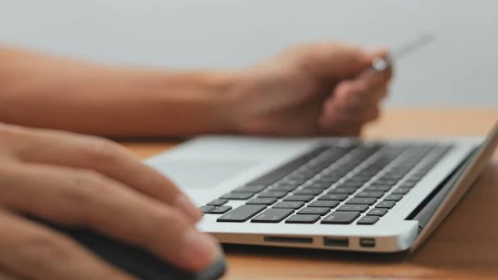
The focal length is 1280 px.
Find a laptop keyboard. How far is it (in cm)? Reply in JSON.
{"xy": [332, 185], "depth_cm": 94.1}
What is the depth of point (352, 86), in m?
1.27
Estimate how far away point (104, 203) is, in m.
0.70
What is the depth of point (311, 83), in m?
1.28
